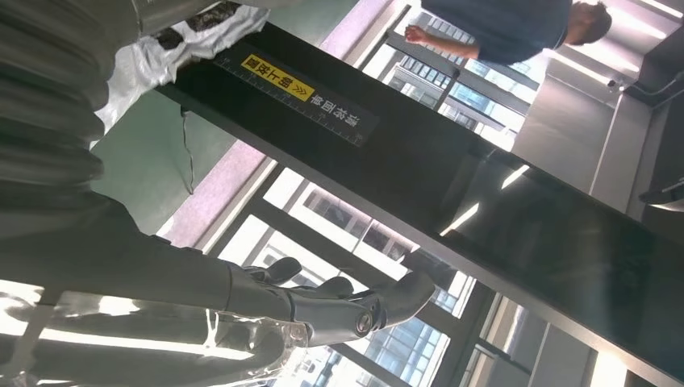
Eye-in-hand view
1. the spot at pixel [334, 74] vs the spot at pixel [590, 276], which is further away
the spot at pixel [334, 74]
2. I'd like the distance from the camera to the spot at pixel [249, 100]. (in millimeters)
~328 mm
3. what depth is the spot at pixel [410, 131] at
(in millimeters)
~325 mm
4. Estimate the true distance between the spot at pixel [434, 179] and the spot at pixel [410, 131]. (in millimeters)
~51 mm
5. I want to know how far the spot at pixel [434, 179] is from the camera. (in millimeters)
~310 mm
6. What's the as-the-crow-flies distance from the spot at pixel [249, 100] to the spot at pixel [367, 122] (millimeters)?
~113 mm
7. If I'm looking through this camera, how far away is the spot at pixel [367, 122] (millimeters)?
~326 mm
